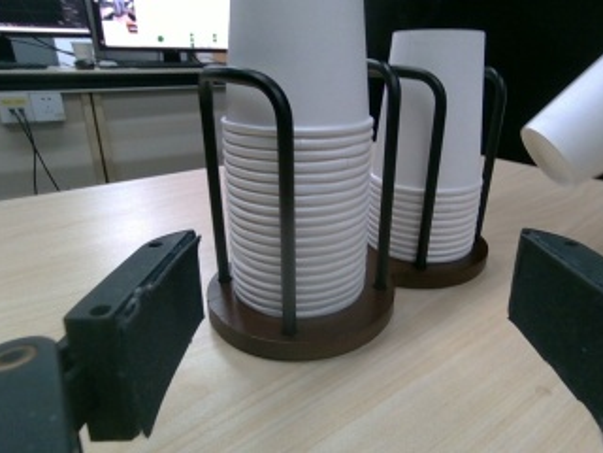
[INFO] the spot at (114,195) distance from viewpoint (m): 0.429
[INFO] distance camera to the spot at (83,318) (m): 0.064
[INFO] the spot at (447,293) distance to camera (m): 0.248
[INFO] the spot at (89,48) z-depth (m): 1.605
